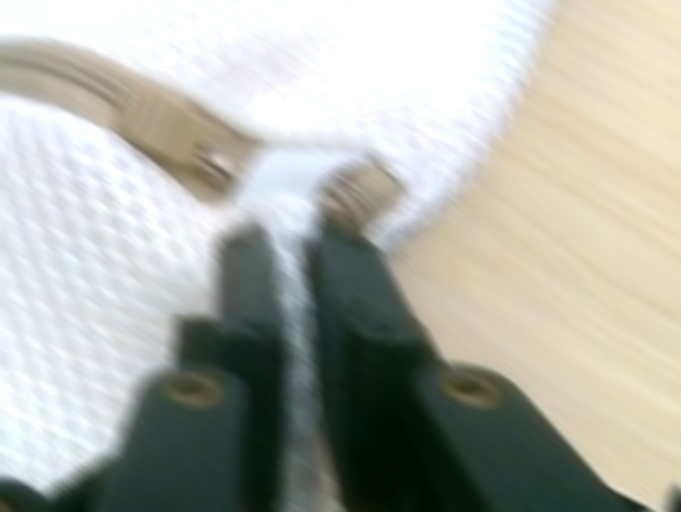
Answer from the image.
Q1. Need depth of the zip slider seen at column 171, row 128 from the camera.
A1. 10.8 centimetres

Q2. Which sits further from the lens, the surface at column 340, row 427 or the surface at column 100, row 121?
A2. the surface at column 100, row 121

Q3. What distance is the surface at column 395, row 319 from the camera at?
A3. 8.0 centimetres

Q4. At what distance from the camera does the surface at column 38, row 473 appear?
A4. 9.8 centimetres

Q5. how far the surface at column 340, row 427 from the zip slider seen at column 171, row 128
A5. 5.8 centimetres

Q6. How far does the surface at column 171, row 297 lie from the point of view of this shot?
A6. 9.9 centimetres

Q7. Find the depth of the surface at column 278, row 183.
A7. 11.1 centimetres

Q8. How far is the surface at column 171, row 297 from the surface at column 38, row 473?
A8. 3.5 centimetres

